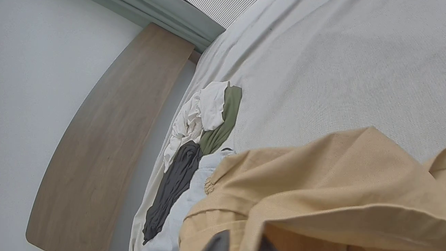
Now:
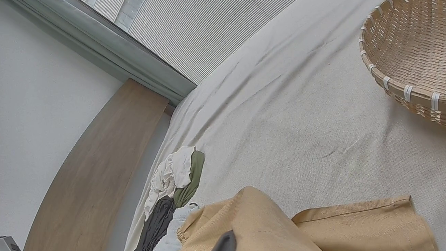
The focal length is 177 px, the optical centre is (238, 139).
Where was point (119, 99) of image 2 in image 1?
[139, 44]
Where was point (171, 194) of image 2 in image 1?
[198, 139]
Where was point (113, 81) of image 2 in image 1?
[133, 26]
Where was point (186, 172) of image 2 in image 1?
[218, 111]
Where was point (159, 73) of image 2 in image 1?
[184, 14]
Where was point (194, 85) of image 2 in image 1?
[223, 29]
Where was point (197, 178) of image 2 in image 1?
[232, 116]
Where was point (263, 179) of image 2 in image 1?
[347, 106]
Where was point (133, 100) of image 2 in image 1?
[155, 45]
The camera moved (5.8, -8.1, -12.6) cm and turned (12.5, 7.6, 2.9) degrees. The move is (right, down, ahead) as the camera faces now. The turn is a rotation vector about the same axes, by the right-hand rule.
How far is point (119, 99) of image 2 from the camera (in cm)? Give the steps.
Match in image 1: (139, 44)
Lens distortion: too large to triangulate
Estimated depth: about 112.5 cm
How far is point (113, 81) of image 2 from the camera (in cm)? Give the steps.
Match in image 1: (133, 26)
Lens distortion: too large to triangulate
Estimated depth: about 122.8 cm
